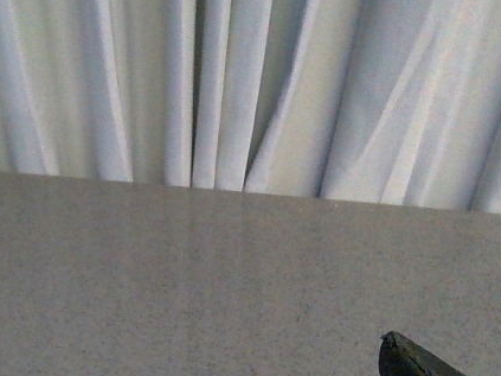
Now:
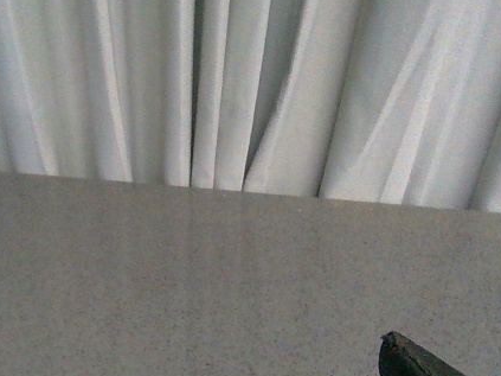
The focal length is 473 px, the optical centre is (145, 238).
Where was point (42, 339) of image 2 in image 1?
[43, 339]
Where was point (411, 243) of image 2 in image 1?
[412, 244]
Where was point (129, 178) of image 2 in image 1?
[130, 178]
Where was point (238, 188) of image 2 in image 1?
[239, 188]
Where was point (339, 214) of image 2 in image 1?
[339, 214]
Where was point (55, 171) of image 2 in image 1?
[55, 171]
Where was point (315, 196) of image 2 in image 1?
[316, 197]
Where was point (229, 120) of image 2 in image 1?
[230, 120]
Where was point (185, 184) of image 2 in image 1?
[186, 184]
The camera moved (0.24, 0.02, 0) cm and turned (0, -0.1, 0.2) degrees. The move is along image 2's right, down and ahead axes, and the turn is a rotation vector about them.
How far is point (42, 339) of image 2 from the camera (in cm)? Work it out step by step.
Same point in image 1: (43, 339)
Lens distortion: small
Corrected for the turn = (43, 339) rotated by (0, 0.1, -0.2) degrees = (44, 339)
Disparity in x = 44 − 42 = 2 px, too small to triangulate
Estimated depth ≈ 42.9 cm
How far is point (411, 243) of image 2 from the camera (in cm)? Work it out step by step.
Same point in image 1: (412, 244)
Lens distortion: small
Corrected for the turn = (412, 244) rotated by (0, 0.1, -0.2) degrees = (413, 243)
Disparity in x = 413 − 411 = 2 px, too small to triangulate
Estimated depth ≈ 53.7 cm
